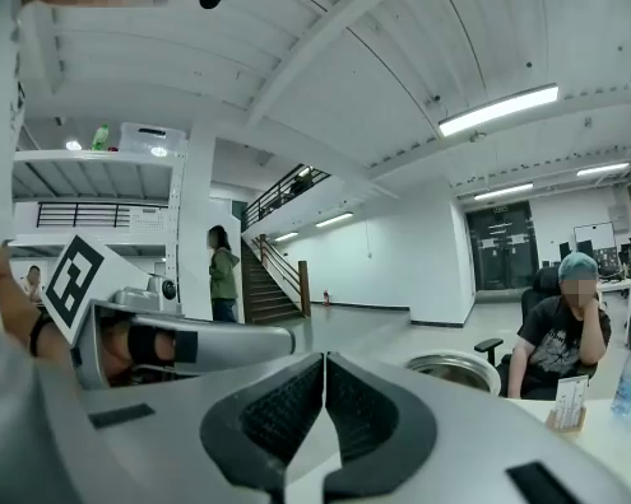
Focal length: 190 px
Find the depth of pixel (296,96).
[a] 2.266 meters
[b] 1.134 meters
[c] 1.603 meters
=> [c] 1.603 meters
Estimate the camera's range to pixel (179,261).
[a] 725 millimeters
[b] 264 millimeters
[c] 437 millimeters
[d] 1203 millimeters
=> [d] 1203 millimeters
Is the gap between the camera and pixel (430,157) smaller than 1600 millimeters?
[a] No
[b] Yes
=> [a] No
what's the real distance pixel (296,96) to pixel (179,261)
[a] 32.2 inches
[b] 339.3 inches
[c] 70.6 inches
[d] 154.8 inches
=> [c] 70.6 inches
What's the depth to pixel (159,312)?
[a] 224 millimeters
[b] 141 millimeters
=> [b] 141 millimeters
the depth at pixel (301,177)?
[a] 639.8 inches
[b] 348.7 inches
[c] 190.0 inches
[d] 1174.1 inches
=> [c] 190.0 inches
